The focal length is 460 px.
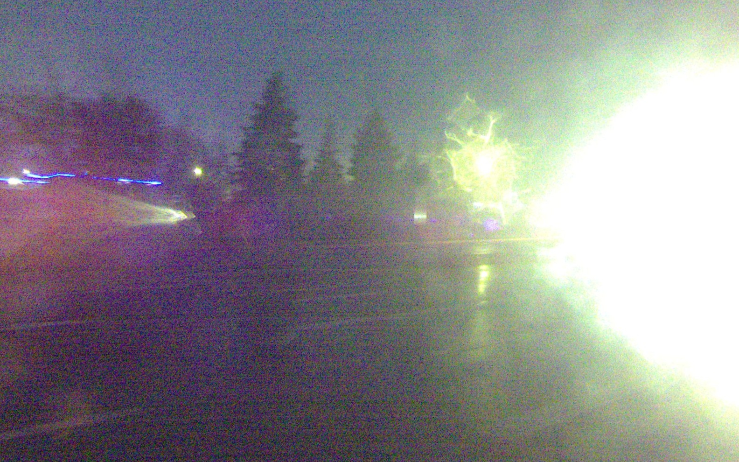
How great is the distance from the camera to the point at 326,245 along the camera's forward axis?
22.0 metres

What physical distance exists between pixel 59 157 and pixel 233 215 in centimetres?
817

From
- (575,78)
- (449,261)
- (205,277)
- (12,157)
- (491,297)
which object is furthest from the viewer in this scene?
(12,157)

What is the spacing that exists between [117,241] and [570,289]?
18348 mm

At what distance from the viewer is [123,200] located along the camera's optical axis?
2204 centimetres

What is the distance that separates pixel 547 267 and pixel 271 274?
7.32 metres

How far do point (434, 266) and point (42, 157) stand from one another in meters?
17.3

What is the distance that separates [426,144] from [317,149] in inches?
982

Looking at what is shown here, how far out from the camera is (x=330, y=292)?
8.54 m

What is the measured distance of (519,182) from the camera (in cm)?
5406

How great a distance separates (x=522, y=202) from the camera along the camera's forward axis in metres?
41.8

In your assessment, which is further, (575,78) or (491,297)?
(491,297)

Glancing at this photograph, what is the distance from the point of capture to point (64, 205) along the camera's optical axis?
1891 cm

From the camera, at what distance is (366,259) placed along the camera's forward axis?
567 inches

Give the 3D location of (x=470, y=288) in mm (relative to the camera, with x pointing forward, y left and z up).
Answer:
(9097, -1981, -1082)

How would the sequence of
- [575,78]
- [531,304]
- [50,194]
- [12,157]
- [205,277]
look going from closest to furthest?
[575,78], [531,304], [205,277], [12,157], [50,194]

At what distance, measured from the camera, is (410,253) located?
14.4m

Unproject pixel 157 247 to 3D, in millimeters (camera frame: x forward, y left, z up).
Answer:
(17256, 8010, -598)

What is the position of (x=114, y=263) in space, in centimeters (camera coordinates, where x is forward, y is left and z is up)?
(2100, 1176, -145)

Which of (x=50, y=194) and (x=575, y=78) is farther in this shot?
(x=50, y=194)

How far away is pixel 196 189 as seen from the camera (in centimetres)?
2304

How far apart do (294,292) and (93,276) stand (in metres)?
4.87
